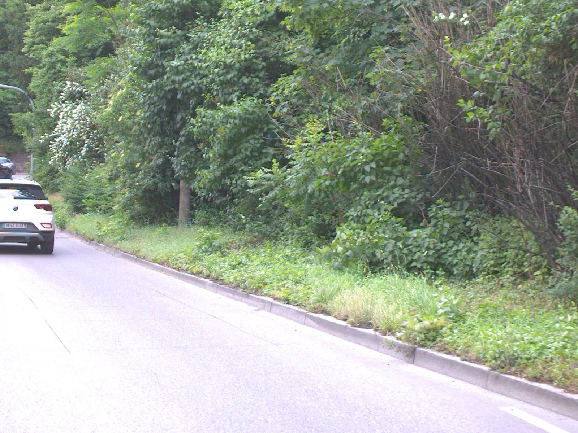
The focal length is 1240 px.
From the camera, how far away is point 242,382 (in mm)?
9851

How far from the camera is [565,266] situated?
12727mm

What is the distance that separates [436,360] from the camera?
1039 centimetres

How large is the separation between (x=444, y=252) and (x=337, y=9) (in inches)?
211

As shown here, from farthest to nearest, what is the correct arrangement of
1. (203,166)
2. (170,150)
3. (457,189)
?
(170,150) → (203,166) → (457,189)

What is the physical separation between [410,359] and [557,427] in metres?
2.86

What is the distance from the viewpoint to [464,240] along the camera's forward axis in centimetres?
1495

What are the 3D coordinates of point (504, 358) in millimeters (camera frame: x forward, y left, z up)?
(9292, -1613, -1055)

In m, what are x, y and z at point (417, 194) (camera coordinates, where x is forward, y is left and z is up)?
(15.67, -1.62, 0.28)

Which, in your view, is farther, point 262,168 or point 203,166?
point 203,166

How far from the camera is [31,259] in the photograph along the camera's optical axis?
2401 cm

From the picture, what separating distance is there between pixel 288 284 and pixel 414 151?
234 centimetres

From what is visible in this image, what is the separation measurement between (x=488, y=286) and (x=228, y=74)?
30.2 feet

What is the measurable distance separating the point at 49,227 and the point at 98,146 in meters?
15.8

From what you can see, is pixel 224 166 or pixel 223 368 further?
pixel 224 166

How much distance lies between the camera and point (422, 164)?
15.9 meters

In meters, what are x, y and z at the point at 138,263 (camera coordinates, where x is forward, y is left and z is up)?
(23.76, 2.89, -0.90)

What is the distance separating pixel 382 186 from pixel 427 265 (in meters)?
1.54

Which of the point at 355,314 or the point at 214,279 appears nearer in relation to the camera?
the point at 355,314

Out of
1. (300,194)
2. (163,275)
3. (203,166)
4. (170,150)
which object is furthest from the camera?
(170,150)

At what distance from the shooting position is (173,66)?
2536 centimetres

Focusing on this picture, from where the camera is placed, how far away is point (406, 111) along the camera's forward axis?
16.9 metres

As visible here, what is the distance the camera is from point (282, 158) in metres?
21.0
